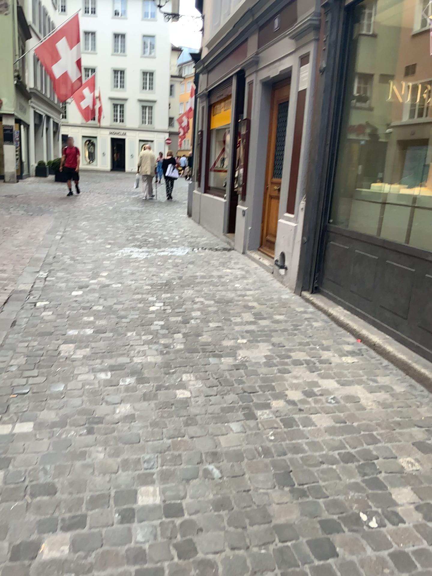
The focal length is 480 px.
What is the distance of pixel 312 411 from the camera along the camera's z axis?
268 centimetres

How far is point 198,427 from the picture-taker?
8.10 feet

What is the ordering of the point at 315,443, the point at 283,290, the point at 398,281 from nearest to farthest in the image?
the point at 315,443 → the point at 398,281 → the point at 283,290

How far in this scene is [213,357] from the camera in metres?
3.39

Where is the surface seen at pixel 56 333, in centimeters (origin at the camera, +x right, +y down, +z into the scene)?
(-126, 41, 380)

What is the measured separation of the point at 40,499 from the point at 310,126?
12.5 ft

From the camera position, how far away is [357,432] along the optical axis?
2.49 m

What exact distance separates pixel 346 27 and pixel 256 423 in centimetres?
375

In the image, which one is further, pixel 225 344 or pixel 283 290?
pixel 283 290

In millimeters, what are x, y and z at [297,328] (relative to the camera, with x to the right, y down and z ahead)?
(688, 393, 4023)

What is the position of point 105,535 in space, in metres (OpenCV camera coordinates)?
(-0.40, 0.93, 1.75)

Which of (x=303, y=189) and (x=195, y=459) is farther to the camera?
(x=303, y=189)

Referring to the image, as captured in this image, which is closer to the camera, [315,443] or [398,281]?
[315,443]

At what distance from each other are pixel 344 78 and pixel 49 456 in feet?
13.2

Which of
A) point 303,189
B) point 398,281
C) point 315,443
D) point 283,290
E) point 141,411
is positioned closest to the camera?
point 315,443

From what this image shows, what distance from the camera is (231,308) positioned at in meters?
4.41

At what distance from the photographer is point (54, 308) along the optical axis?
4.29 metres

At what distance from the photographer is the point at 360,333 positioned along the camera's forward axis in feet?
12.4

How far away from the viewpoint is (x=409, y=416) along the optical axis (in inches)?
104

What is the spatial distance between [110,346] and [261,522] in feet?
6.57

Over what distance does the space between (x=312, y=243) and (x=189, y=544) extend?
3.37 m

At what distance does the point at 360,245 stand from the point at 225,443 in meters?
2.29

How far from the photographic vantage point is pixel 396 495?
2.03 m
